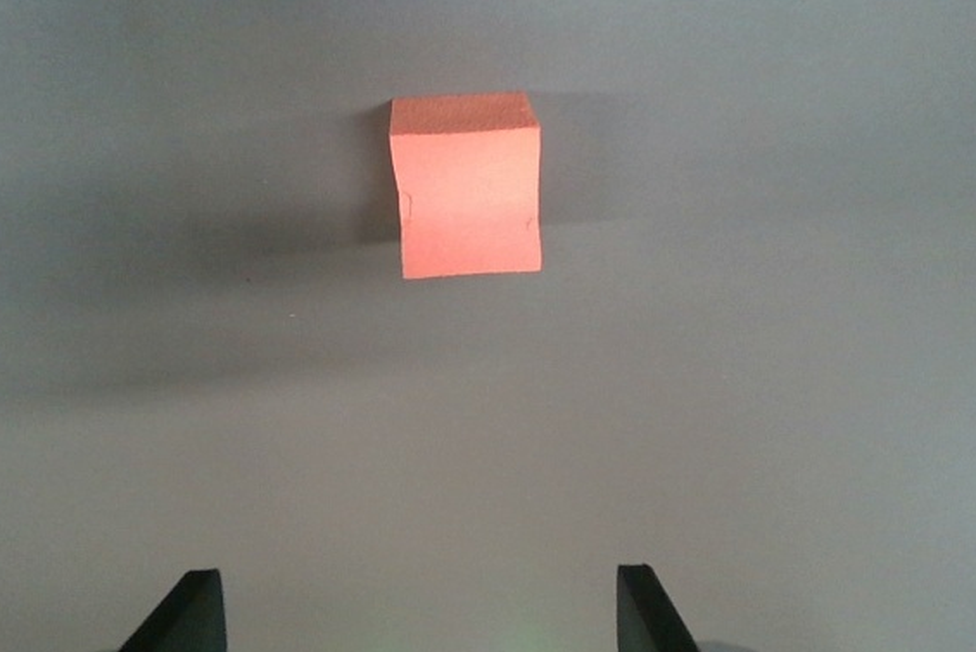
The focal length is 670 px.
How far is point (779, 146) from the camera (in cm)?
32.3
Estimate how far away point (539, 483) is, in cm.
43.9
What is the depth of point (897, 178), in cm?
33.4
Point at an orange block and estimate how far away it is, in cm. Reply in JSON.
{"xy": [467, 149], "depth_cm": 26.4}
